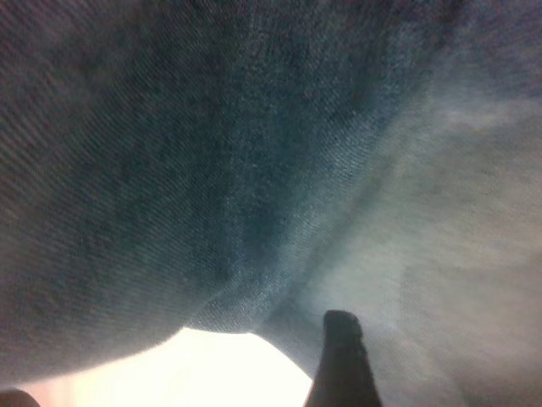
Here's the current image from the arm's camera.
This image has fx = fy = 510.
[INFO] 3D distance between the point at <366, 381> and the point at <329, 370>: 0.7 centimetres
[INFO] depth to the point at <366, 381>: 9.3 centimetres
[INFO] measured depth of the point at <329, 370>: 9.6 centimetres
